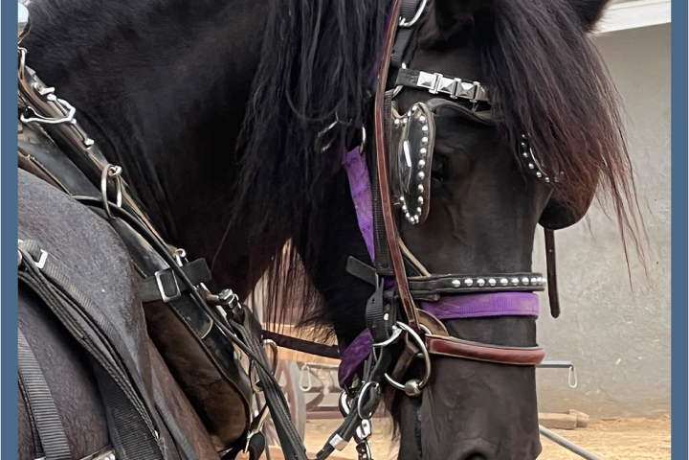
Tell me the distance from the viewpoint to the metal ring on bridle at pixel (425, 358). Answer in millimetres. 1456 mm
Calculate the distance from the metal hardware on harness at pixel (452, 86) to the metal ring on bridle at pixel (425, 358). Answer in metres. 0.367 m
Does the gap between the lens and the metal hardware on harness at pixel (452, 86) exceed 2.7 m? nope
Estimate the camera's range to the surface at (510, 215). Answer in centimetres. 145.4 cm
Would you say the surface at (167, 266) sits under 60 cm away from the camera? nope
